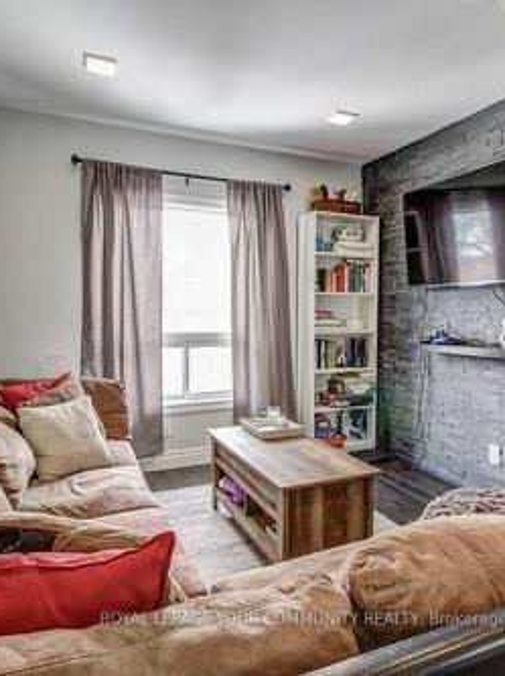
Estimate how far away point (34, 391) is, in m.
2.540
